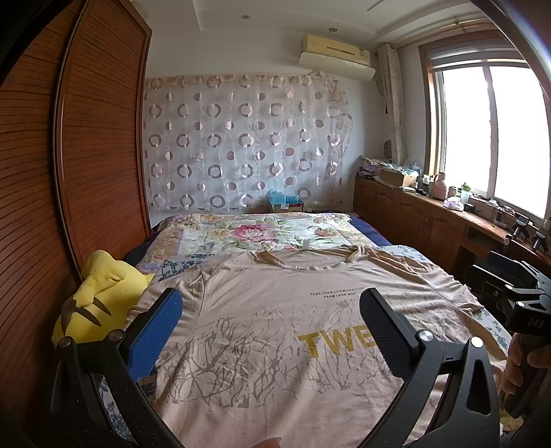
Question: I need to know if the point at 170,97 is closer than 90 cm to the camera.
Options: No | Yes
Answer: No

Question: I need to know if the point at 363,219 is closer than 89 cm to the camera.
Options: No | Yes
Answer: No

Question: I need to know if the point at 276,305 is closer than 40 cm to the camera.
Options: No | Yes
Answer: Yes

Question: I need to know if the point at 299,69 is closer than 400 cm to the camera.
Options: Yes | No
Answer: Yes

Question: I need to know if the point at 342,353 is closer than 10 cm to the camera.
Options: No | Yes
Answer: No

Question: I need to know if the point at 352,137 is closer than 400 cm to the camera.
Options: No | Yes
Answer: Yes

